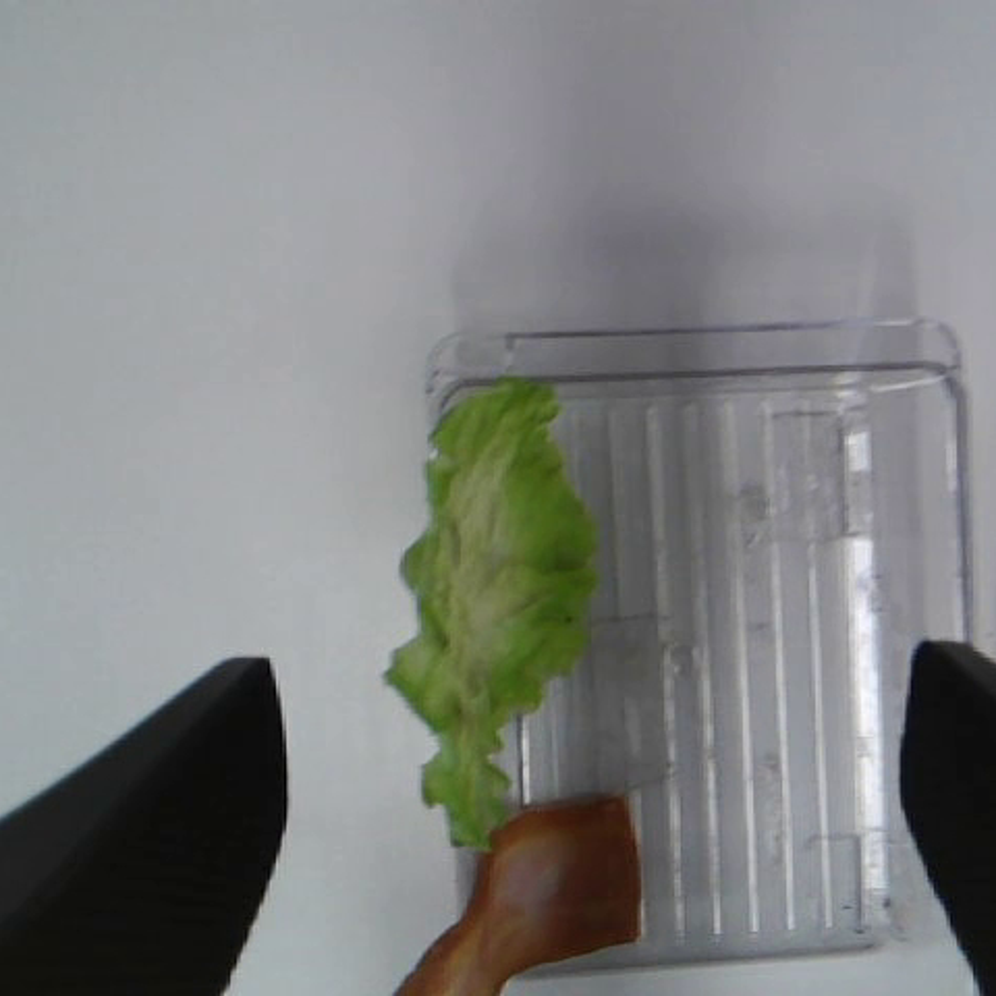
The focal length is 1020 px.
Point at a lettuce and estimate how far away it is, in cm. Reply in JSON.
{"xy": [501, 575], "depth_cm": 27.2}
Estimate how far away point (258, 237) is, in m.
0.287
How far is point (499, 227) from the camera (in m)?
0.294
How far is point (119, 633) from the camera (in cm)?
28.9
